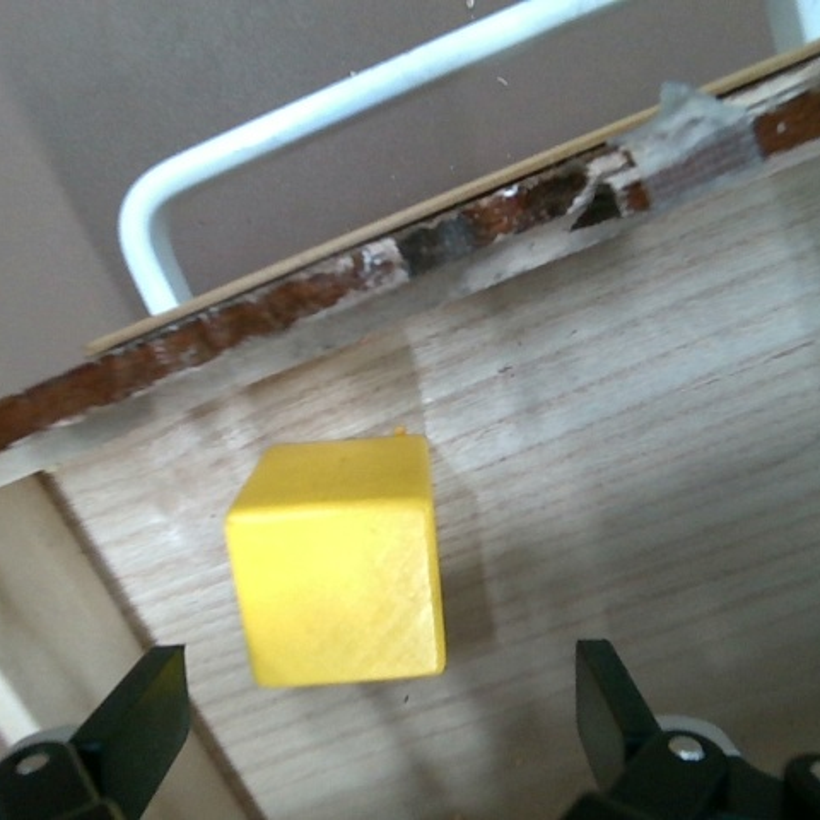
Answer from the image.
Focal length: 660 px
> Estimate how far from the lens the yellow block is.
15.4cm
> To grasp the yellow block, what opening width is needed?
4.8cm
